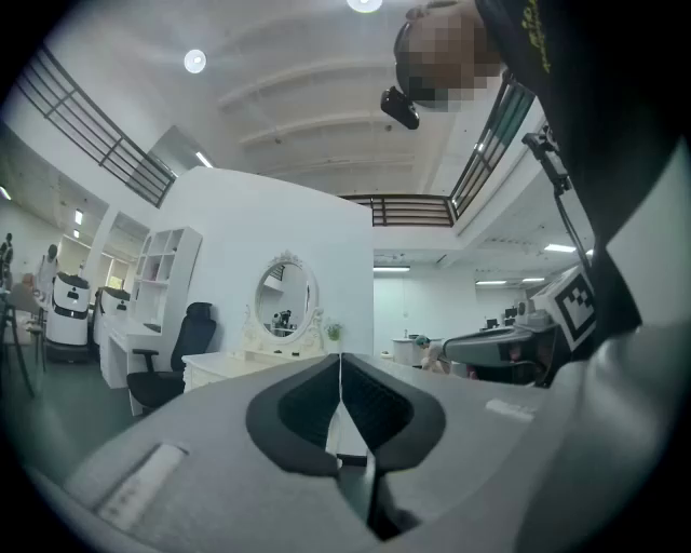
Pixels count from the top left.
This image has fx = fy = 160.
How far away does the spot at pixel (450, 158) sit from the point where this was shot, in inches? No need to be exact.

129 in

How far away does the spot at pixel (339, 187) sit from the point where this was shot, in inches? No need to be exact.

220 in

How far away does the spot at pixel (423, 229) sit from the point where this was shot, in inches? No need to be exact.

137 in

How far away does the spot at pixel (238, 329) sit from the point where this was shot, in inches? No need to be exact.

47 in

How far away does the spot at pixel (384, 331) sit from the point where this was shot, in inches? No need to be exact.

159 in

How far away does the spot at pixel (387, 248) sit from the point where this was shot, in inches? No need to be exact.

138 in

